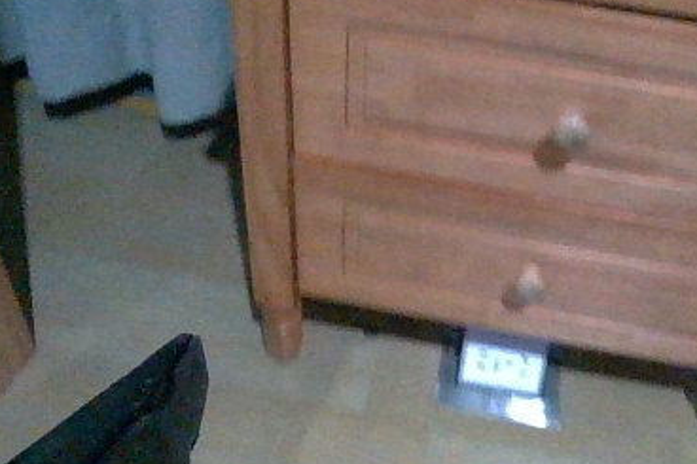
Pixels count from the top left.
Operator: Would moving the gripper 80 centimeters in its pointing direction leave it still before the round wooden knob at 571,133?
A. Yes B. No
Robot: B
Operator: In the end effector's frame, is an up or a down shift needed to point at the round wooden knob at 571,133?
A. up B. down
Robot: B
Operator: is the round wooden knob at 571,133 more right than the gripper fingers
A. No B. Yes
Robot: B
